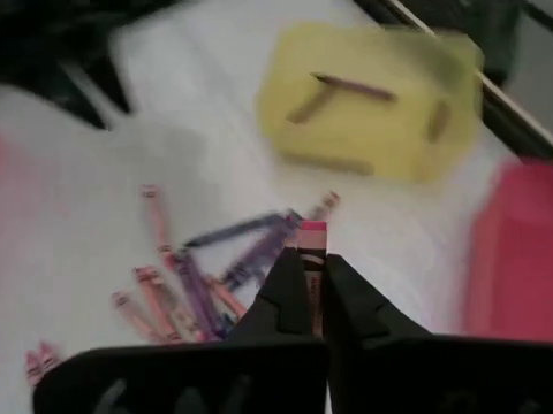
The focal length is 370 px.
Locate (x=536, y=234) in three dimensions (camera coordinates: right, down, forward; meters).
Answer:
(0.223, 0.023, 0.320)

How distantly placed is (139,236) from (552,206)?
1.236 ft

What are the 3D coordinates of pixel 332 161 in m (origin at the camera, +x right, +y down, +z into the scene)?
(0.054, -0.044, 0.367)

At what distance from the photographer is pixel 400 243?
13.49 inches

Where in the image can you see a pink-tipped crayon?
(311, 240)

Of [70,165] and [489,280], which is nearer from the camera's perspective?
[489,280]

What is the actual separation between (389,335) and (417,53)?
14.70 inches

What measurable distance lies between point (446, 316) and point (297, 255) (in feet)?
0.85

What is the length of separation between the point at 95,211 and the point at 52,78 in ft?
0.48

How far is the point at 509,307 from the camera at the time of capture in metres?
0.30

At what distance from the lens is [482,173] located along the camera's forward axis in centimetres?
35.6

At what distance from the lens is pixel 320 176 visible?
381mm

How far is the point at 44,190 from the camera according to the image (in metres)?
0.40

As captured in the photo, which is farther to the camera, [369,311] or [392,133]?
[392,133]

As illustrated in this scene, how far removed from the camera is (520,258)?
31.2cm

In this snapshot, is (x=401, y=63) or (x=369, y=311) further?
(x=401, y=63)

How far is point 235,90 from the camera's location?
0.44 meters

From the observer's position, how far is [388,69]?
1.287 ft
